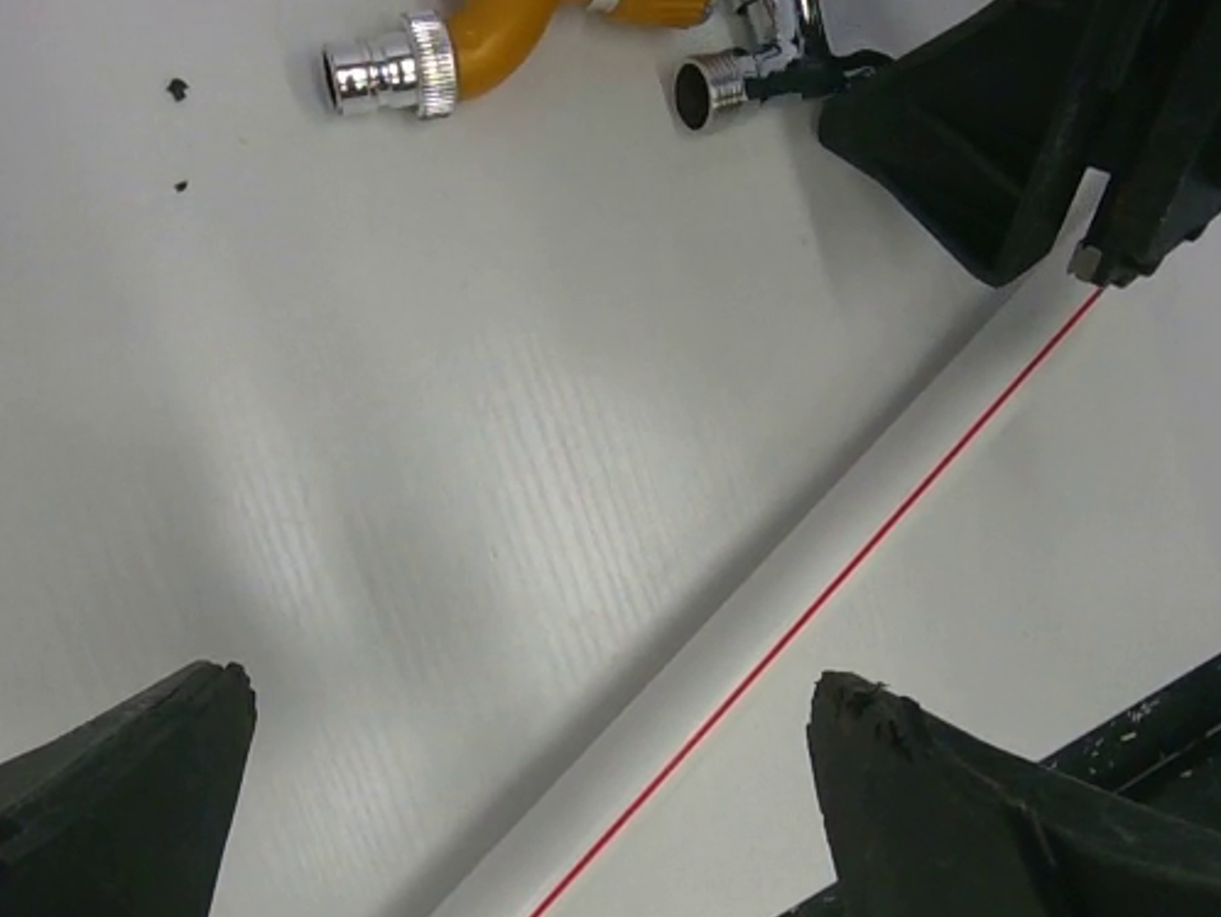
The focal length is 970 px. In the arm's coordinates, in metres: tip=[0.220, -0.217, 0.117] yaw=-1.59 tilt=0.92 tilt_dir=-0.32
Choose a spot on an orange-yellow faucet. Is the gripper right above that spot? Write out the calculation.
Orange-yellow faucet: at (435, 64)
Where the gripper would land: (383, 644)
Error right in the image ~ 0.007 m
Error up in the image ~ 0.138 m
Image right, in the arm's axes = (cos(yaw), sin(yaw)) = (cos(-1.59), sin(-1.59)) = (-0.019, -1.000)
Image up, in the arm's axes = (-sin(yaw), cos(yaw)) = (1.000, -0.019)
Move = error right * image right + error up * image up = 0.007 * (-0.019, -1.000) + 0.138 * (1.000, -0.019) = (0.138, -0.010) m
New position = tip + move = (0.220, -0.217) + (0.138, -0.010) = (0.358, -0.227) m
Length of the move = sqrt(0.138**2 + (-0.010)**2) = 0.138 m
Lined up (within 0.02 m)? 0.138 >= 0.02, so no
